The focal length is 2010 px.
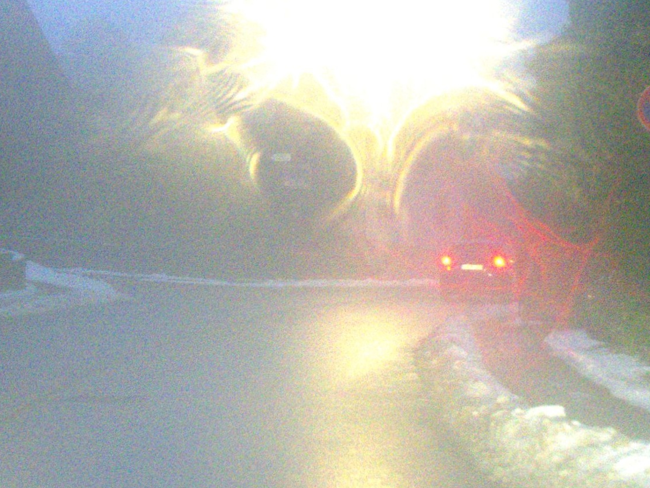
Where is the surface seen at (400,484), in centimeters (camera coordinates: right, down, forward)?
(45, 143, 1201)

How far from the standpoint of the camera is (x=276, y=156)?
58.9 m

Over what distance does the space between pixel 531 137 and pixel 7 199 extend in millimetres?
11109

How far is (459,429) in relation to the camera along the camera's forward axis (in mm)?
15087

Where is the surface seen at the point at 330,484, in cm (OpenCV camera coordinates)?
(3, 146, 1229)

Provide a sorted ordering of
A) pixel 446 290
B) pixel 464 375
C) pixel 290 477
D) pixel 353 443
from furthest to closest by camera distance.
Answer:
pixel 446 290
pixel 464 375
pixel 353 443
pixel 290 477

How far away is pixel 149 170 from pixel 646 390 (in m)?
38.7

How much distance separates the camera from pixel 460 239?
158 ft

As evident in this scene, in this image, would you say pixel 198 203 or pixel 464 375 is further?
pixel 198 203

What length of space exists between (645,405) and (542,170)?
43.2 ft

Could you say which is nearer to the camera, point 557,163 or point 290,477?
point 290,477

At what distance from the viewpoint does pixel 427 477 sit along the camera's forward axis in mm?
12564

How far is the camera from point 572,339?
2656 cm

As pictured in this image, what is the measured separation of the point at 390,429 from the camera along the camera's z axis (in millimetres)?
15488

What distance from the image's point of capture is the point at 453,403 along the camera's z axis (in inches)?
682

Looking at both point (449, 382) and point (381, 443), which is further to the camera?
point (449, 382)

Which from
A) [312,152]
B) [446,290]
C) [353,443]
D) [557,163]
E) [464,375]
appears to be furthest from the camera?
[312,152]

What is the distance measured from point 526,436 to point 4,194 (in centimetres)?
2342

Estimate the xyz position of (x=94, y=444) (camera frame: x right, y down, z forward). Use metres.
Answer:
(-1.60, 1.38, 13.90)

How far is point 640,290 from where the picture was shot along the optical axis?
1833cm

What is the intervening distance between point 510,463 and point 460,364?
874cm

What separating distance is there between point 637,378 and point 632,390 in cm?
162

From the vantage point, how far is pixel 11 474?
12.2m
